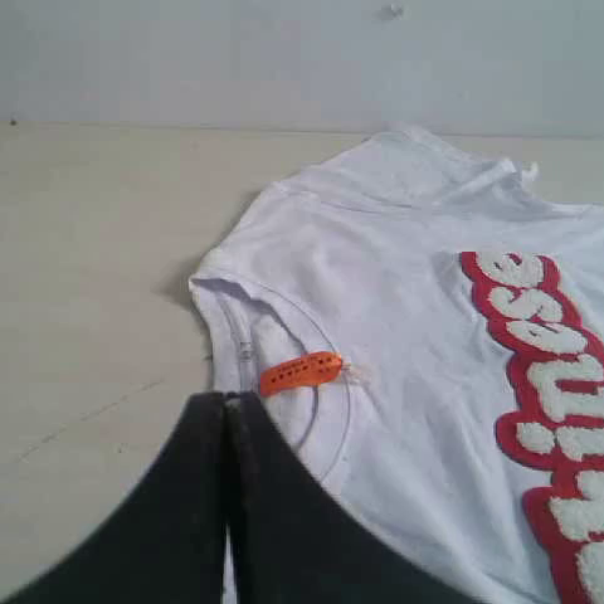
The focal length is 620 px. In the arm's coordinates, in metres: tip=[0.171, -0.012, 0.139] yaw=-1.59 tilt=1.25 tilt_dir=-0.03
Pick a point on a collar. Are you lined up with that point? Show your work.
Collar: pixel (239, 330)
Going straight down, the gripper lands: below the picture
Offset right in the picture ~ 0.021 m
Offset up in the picture ~ 0.215 m
Picture right, in the arm's axes = (cos(yaw), sin(yaw)) = (cos(-1.59), sin(-1.59)) = (-0.019, -1.000)
Picture up, in the arm's axes = (-sin(yaw), cos(yaw)) = (1.000, -0.019)
Move = offset right * picture right + offset up * picture up = 0.021 * (-0.019, -1.000) + 0.215 * (1.000, -0.019) = (0.215, -0.025) m
Target = tip + move = (0.171, -0.012) + (0.215, -0.025) = (0.386, -0.037) m
Length of the move = sqrt(0.215**2 + (-0.025)**2) = 0.216 m
Lined up (within 0.02 m)? 0.216 >= 0.02, so no
